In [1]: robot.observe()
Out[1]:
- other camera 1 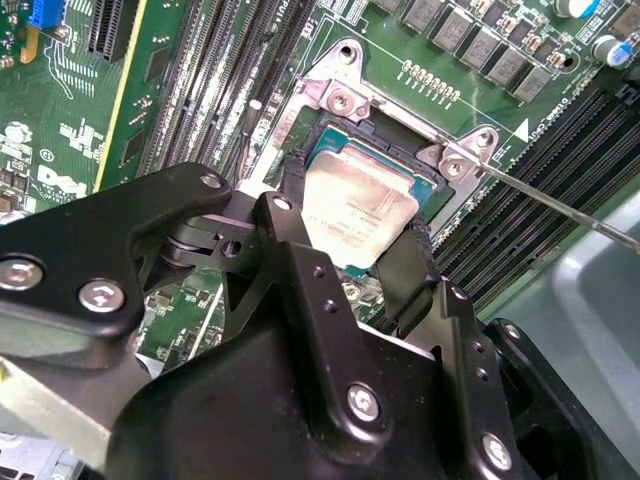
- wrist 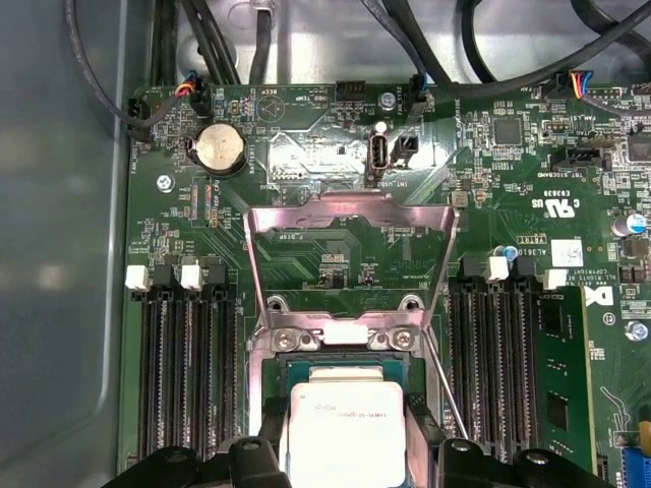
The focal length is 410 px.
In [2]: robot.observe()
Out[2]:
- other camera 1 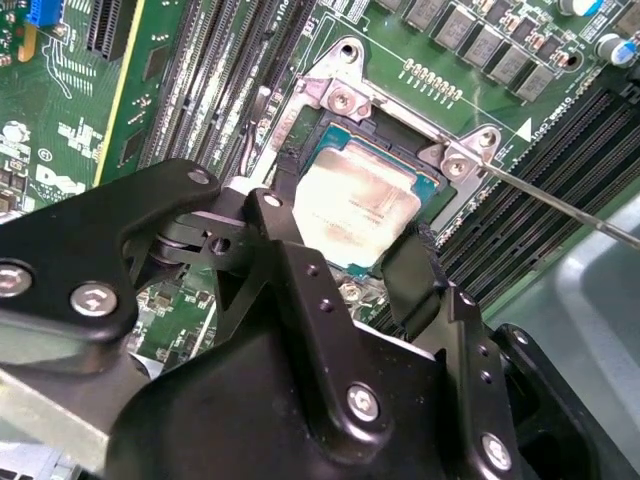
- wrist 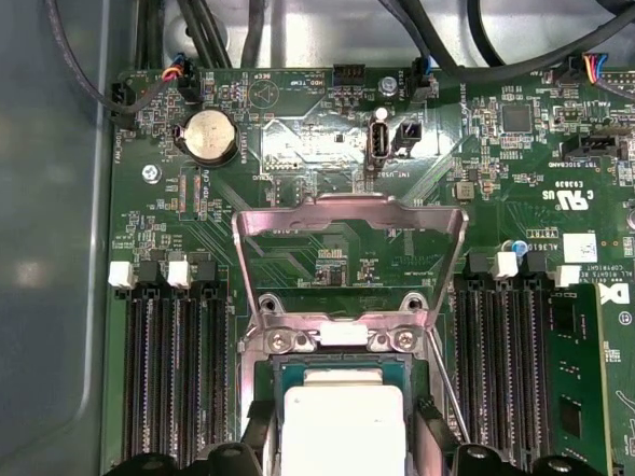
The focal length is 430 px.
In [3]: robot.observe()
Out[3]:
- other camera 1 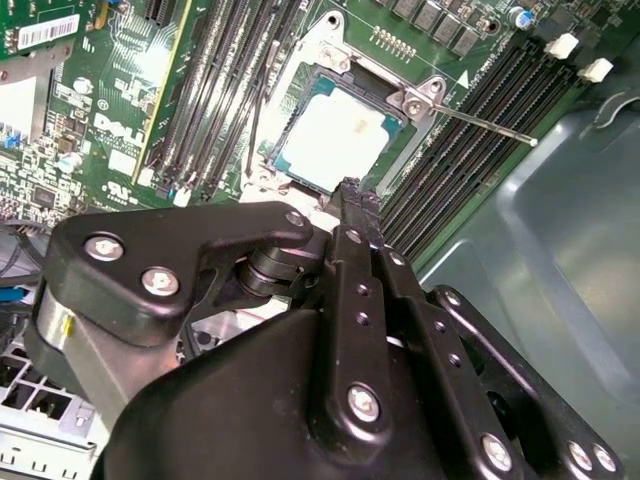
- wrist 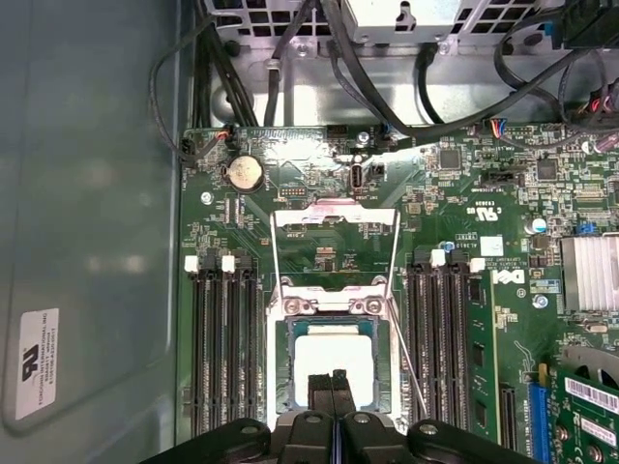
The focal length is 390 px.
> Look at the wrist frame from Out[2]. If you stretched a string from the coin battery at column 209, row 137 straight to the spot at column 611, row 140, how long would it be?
About 0.153 meters.
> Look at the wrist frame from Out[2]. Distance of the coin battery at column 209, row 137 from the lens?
That's 0.165 meters.
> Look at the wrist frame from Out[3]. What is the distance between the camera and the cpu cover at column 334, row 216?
Its depth is about 0.225 meters.
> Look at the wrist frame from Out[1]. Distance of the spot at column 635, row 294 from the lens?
Its depth is about 0.166 meters.
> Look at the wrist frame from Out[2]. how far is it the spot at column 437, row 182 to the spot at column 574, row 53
roughly 0.073 meters
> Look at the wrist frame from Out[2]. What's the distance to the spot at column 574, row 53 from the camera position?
It's roughly 0.165 meters from the lens.
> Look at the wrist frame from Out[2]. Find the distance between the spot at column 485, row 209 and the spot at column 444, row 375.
Around 0.066 meters.
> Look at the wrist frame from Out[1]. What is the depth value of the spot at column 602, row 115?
Close to 0.174 meters.
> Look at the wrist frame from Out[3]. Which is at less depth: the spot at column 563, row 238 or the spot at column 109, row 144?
The spot at column 109, row 144 is closest.
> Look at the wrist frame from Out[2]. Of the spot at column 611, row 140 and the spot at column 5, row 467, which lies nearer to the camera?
Pretty sure it's the spot at column 5, row 467.
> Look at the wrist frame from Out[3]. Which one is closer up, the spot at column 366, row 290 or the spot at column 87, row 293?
The nearer one is the spot at column 87, row 293.
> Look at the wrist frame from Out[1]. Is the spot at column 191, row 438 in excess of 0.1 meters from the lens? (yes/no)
yes
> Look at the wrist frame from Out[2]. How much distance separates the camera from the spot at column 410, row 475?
0.153 meters, roughly.
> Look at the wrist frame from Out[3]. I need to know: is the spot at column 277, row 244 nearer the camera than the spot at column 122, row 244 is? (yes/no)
no
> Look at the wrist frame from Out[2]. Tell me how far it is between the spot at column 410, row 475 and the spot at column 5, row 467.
Approximately 0.126 meters.
